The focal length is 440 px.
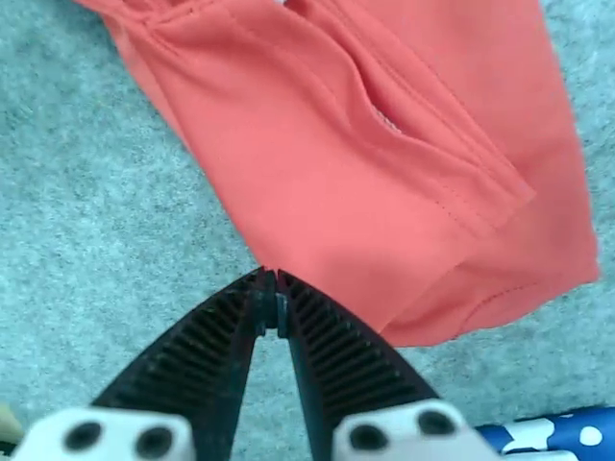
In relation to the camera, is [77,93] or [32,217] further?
[32,217]

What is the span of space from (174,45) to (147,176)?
5.2 centimetres

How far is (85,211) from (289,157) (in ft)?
0.292

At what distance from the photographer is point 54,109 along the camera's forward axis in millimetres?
162

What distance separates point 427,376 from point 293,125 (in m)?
0.141

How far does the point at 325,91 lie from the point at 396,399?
4.05 inches

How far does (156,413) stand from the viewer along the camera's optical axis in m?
0.078

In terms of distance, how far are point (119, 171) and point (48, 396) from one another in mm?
144

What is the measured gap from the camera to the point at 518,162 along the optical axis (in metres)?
0.158

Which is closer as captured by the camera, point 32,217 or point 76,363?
point 32,217

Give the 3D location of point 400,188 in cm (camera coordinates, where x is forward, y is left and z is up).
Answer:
(16.6, -3.7, 1.4)

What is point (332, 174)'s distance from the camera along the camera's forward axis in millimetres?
164

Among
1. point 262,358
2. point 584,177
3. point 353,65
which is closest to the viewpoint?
point 353,65

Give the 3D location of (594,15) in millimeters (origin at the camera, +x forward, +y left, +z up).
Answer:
(140, -95, 68)

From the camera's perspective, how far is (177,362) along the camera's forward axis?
3.64 inches

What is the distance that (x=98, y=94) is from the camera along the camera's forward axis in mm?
158

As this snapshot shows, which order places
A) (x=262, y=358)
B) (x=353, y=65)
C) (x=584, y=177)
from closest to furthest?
1. (x=353, y=65)
2. (x=584, y=177)
3. (x=262, y=358)

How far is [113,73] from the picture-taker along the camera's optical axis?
155 millimetres

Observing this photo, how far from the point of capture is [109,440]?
2.79 inches

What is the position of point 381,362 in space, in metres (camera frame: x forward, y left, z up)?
(0.093, -0.017, -0.029)

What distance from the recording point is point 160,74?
14.9 centimetres

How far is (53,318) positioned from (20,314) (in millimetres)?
16

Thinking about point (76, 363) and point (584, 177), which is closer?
point (584, 177)
